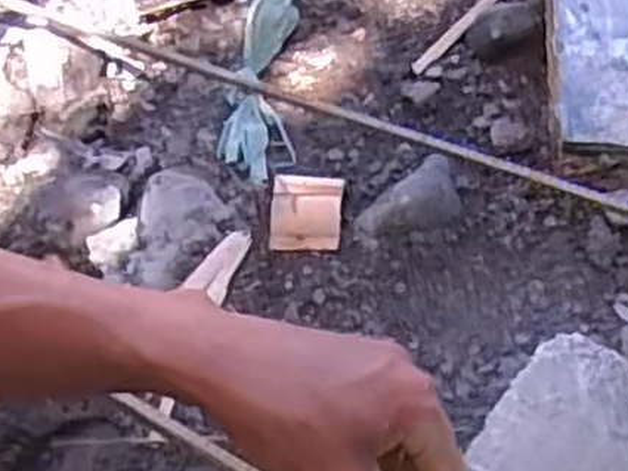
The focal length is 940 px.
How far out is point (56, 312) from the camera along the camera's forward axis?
1.206 feet

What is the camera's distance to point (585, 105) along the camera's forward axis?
2.320 ft

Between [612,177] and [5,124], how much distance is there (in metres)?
0.506

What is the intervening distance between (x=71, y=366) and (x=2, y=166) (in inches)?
18.21

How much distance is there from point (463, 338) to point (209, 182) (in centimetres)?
24.7

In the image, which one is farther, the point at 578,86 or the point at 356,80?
the point at 356,80

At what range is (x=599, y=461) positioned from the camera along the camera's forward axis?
467mm

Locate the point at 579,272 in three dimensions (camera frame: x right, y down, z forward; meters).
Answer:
(0.195, 0.027, 0.689)

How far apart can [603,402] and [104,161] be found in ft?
1.542

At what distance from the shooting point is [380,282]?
0.705m

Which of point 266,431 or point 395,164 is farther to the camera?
point 395,164

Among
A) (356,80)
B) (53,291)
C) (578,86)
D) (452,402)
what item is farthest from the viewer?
(356,80)

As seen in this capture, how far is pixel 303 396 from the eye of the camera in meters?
0.378

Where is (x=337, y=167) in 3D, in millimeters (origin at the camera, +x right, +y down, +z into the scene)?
(20, -57, 789)

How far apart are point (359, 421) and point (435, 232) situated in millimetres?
349

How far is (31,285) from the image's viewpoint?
377 millimetres

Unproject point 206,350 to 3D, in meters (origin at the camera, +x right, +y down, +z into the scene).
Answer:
(-0.043, 0.046, 0.375)

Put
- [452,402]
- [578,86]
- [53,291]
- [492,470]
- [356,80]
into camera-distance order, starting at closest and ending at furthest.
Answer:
[53,291] < [492,470] < [452,402] < [578,86] < [356,80]

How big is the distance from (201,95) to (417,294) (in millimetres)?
289

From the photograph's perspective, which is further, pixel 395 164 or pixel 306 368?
pixel 395 164

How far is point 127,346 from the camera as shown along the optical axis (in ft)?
1.207

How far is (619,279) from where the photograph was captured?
682mm

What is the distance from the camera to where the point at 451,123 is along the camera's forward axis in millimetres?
811
